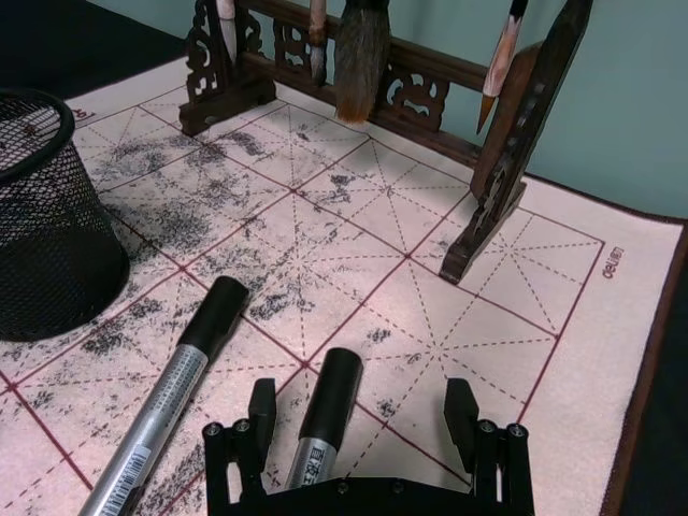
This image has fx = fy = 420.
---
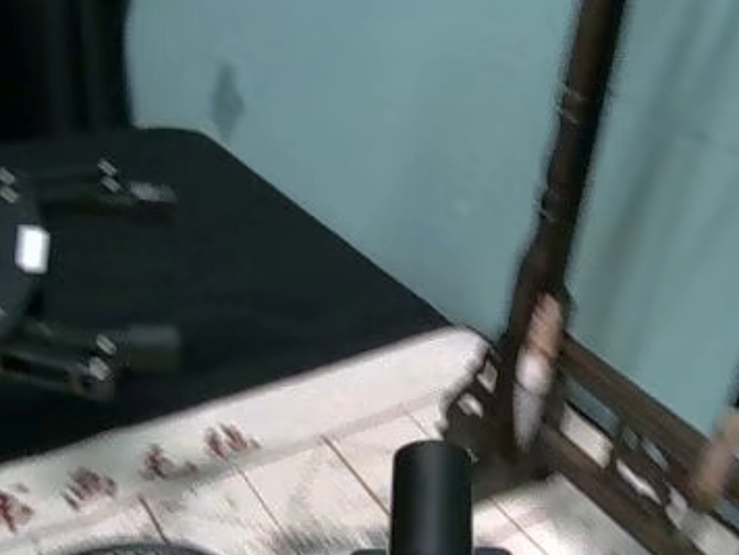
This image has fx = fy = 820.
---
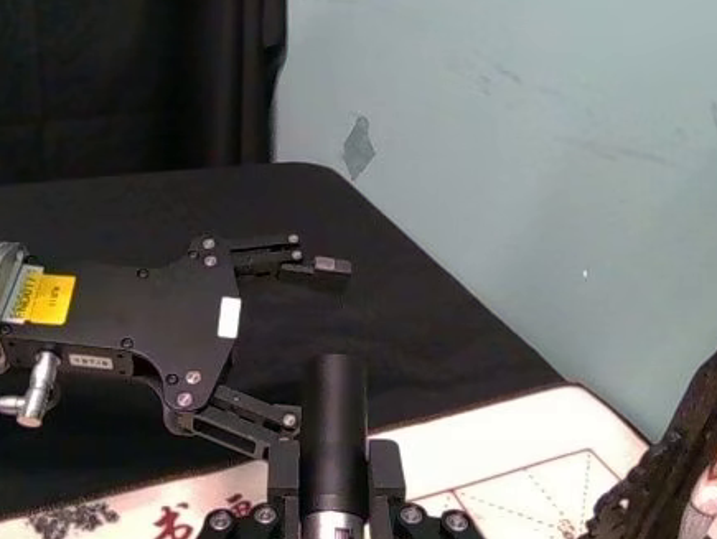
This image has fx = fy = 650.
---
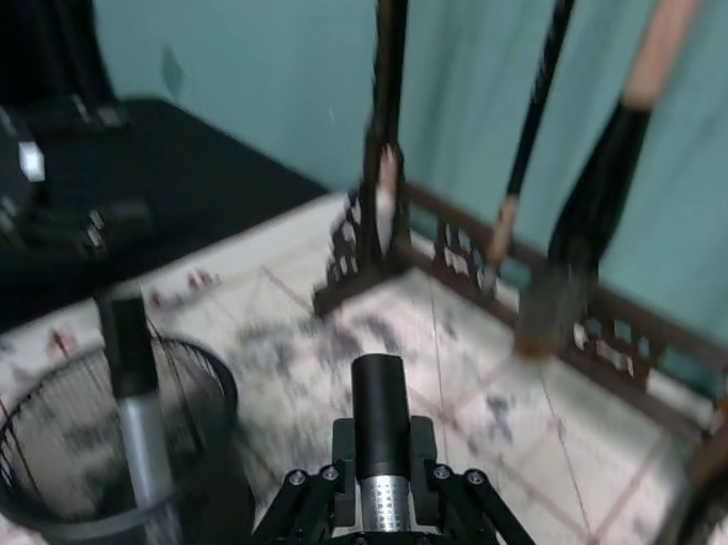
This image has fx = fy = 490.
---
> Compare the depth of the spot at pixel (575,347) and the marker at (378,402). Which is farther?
Probably the spot at pixel (575,347).
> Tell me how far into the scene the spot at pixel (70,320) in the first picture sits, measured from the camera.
It's about 219 mm away.
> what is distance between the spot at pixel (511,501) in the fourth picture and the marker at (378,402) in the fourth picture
About 144 mm, straight-line.
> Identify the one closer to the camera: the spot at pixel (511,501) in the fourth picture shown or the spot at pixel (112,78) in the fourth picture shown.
Should be the spot at pixel (511,501) in the fourth picture shown.
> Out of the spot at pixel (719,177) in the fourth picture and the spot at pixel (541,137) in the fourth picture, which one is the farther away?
The spot at pixel (541,137) in the fourth picture lies farther out.
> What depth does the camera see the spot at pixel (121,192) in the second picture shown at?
Depth: 378 mm.
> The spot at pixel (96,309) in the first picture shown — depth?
Roughly 228 mm from the viewpoint.
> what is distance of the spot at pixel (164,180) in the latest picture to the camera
About 508 mm.
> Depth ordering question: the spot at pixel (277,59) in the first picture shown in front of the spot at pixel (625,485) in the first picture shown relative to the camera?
No
